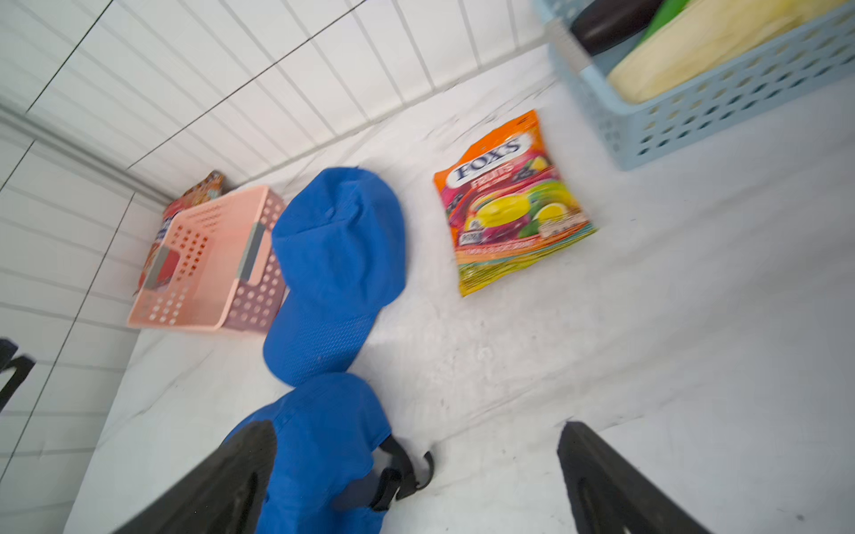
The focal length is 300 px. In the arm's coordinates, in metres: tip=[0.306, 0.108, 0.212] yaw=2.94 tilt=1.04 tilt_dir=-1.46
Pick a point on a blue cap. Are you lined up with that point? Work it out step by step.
Blue cap: pixel (339, 227)
Spot straight below the gripper: (525, 441)
Gap right in the image ≈ -0.153 m
Gap up in the image ≈ 0.192 m
Image right, in the arm's axes = (cos(yaw), sin(yaw)) = (cos(2.94), sin(2.94)) = (-0.980, 0.200)
Image up, in the arm's axes = (-sin(yaw), cos(yaw)) = (-0.200, -0.980)
Move = gap right · image right + gap up · image up = -0.153 · (-0.980, 0.200) + 0.192 · (-0.200, -0.980) = (0.112, -0.219) m
New position = tip + move = (0.306, 0.108) + (0.112, -0.219) = (0.418, -0.111) m
Distance to move = √(0.112² + (-0.219)²) = 0.246 m
Lined up (within 0.02 m)? 0.246 ≥ 0.02, so no
